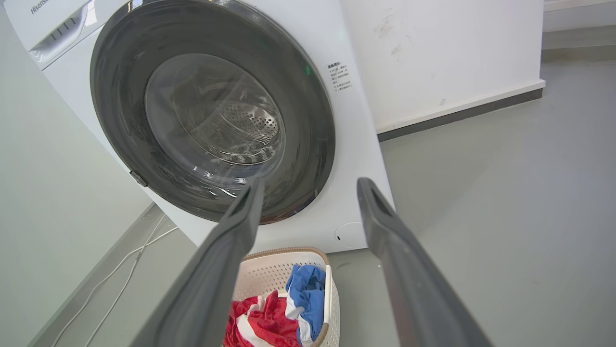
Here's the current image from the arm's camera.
How far from the camera would you say the door located at x=120, y=105 is? No need to be exact.
~47 centimeters

Give me the depth of pixel x=85, y=140. No need to be exact.
~115 centimeters

Relative to pixel x=265, y=312, how far back does pixel x=401, y=55 sit? No need to be exact.
~34 centimeters

What's farther from the viewpoint: pixel x=68, y=309 or pixel x=275, y=135?
pixel x=68, y=309

How far back from the lens is pixel x=293, y=91? No need to be exact.
~39 centimeters

distance from camera to pixel x=404, y=86? No need to be exact.
~97 centimeters

Any idea how far the door located at x=120, y=105 is from pixel x=401, y=55? No need to be exact.
~91 centimeters

Could you tell me how far apart pixel x=275, y=135 and pixel x=85, y=140 really are? No need to be exact.
~119 centimeters

